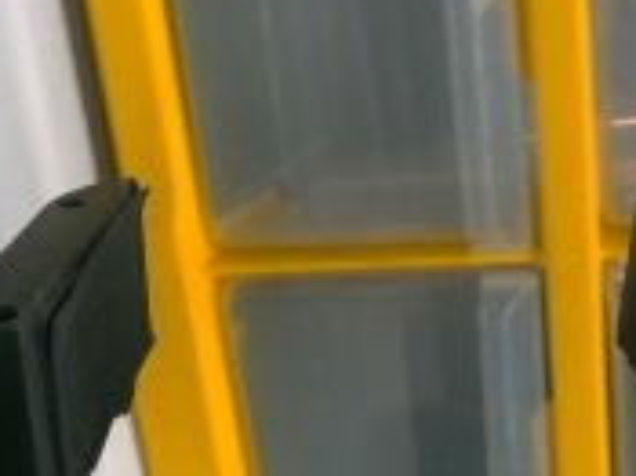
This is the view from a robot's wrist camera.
<question>what is distance of the spot at pixel (568, 412) to the camera</question>
<answer>7.2 inches</answer>
<question>what's the real distance the spot at pixel (270, 423) to the spot at pixel (281, 110)</question>
<answer>3.3 inches</answer>
<question>How far off is the spot at pixel (270, 423) from whoever took this picture?</question>
<answer>8.3 inches</answer>
